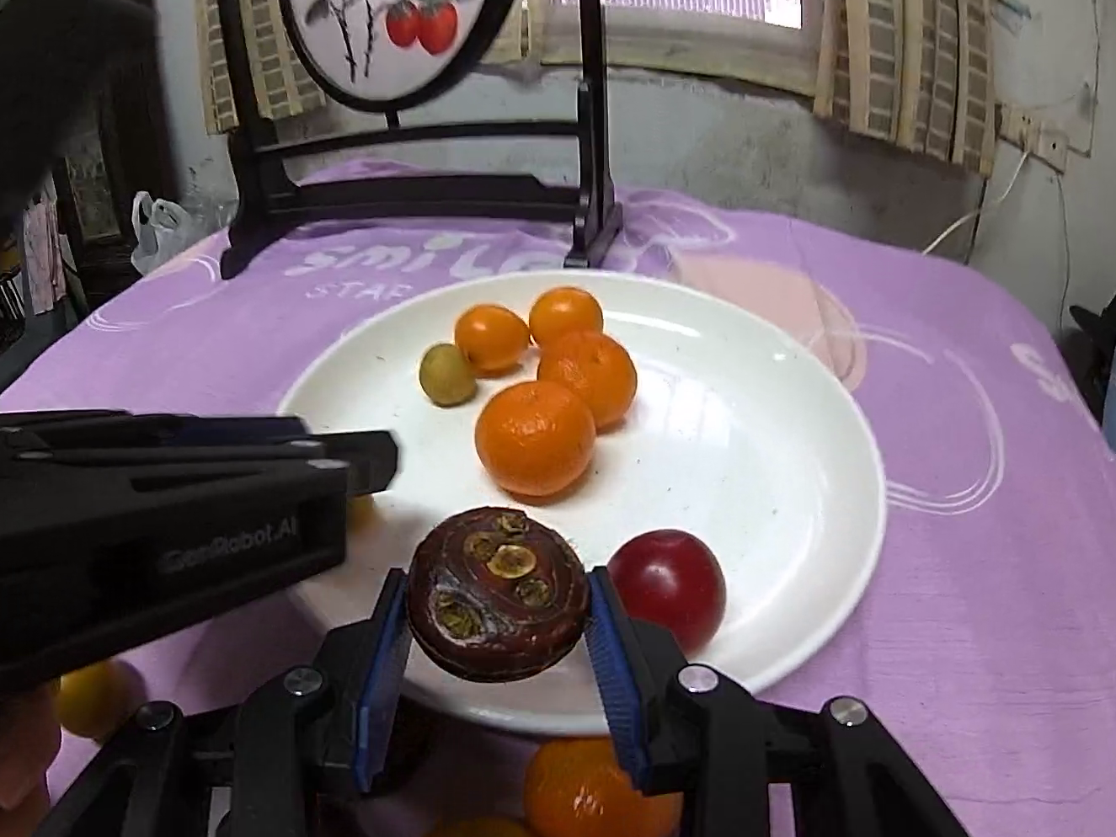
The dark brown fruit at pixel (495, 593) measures 4 centimeters across.
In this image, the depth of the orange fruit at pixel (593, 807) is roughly 10 centimeters.
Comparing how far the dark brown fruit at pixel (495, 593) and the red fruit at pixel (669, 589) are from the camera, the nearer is the dark brown fruit.
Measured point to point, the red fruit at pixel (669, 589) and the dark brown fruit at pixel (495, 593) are 5 centimeters apart.
